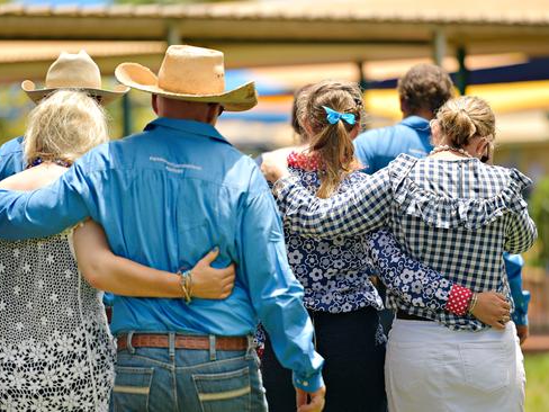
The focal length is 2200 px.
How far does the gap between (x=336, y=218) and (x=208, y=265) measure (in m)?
1.34

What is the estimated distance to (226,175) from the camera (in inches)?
261

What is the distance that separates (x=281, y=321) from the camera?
21.3 ft

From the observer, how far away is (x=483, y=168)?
7.74m

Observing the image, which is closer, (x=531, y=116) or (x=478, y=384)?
(x=478, y=384)

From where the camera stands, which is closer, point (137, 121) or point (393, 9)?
point (393, 9)

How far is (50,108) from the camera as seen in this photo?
7.51m

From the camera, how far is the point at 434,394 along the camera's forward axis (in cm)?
764

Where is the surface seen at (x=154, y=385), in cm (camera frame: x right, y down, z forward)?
(-34, 51, 632)

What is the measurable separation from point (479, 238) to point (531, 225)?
0.35m

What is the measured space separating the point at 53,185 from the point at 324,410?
1.97 meters

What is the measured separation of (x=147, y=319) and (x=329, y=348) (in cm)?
174

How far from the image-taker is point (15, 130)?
40.9 metres

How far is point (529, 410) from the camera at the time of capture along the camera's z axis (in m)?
14.6

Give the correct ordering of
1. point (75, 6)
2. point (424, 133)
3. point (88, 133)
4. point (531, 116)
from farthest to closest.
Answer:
point (531, 116) → point (75, 6) → point (424, 133) → point (88, 133)

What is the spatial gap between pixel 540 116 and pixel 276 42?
2698cm

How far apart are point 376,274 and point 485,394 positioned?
0.80 metres

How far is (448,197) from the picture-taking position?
299 inches

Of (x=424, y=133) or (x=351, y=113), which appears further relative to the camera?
(x=424, y=133)

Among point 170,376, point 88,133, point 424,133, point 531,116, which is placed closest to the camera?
point 170,376

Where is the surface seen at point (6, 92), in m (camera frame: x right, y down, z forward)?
(-5.28, -2.22, 43.39)

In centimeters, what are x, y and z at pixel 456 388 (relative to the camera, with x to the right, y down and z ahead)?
(63, 63, 761)

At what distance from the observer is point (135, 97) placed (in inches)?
1704
